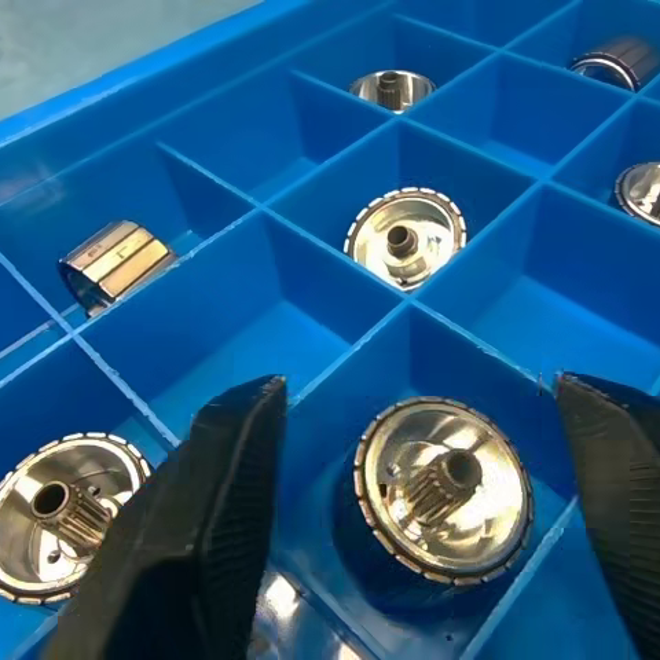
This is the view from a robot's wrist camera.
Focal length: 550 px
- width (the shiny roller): 4 cm
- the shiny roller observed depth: 10 cm
